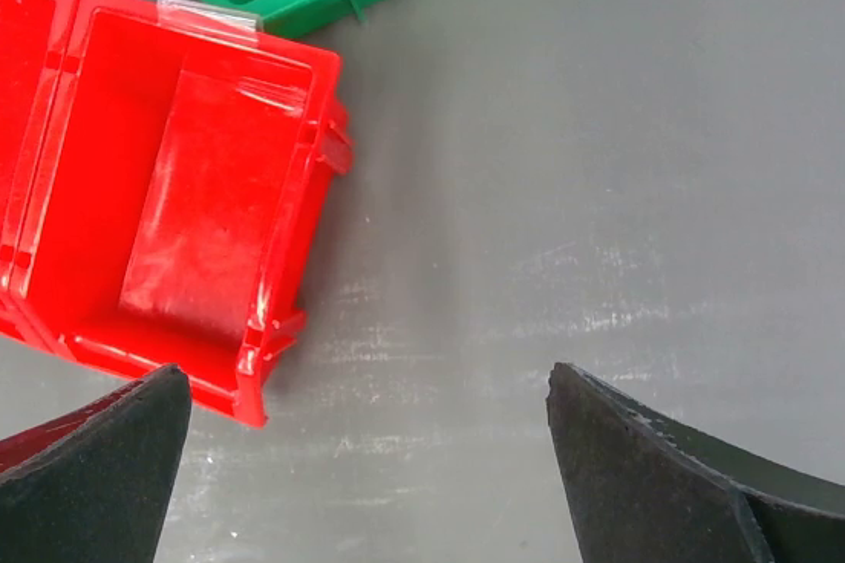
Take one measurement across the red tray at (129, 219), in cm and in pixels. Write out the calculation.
True size ≈ 17.2 cm
Opposite edges: (34, 344), (136, 0)
Size in the image = √((136 − 34)² + (344 − 0)²) = 359 px
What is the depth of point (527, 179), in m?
0.312
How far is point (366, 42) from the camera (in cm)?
31.9
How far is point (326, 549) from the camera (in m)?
0.340
